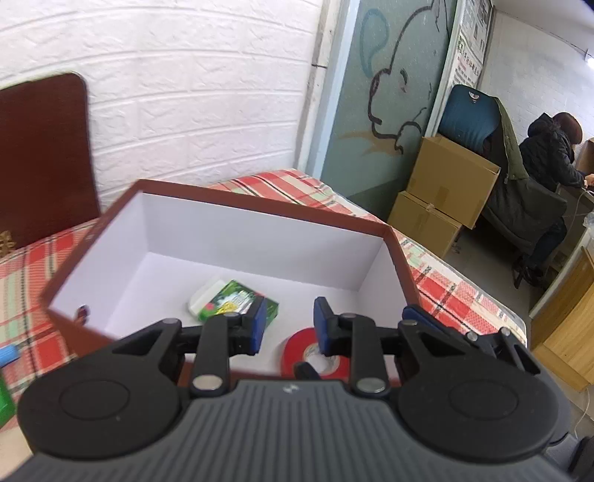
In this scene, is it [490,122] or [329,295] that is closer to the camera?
[329,295]

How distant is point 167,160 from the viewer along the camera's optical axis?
0.45m

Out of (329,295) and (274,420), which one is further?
(329,295)

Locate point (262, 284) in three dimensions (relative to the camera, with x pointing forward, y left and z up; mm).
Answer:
(330, 31, -55)

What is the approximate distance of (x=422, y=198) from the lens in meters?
1.15

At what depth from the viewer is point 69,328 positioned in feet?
0.43

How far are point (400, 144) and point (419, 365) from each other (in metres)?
1.22

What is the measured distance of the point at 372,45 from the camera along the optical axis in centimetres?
62.2

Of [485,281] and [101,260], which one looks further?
[485,281]

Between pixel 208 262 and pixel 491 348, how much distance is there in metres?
0.31

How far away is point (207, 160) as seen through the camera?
0.52 meters

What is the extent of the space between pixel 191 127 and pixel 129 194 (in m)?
0.26

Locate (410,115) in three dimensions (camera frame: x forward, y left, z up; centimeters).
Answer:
(103.1, -52.9, 53.6)

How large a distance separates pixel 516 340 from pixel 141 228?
36.6 cm

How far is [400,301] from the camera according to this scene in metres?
0.24

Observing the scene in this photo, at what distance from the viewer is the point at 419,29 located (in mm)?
732

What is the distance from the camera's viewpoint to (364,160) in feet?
3.09

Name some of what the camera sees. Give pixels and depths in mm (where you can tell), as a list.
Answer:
- green packet (237, 300): 280 mm
- dark jacket (549, 156)
- brown box (259, 207): 287 mm
- dark brown board (44, 148)
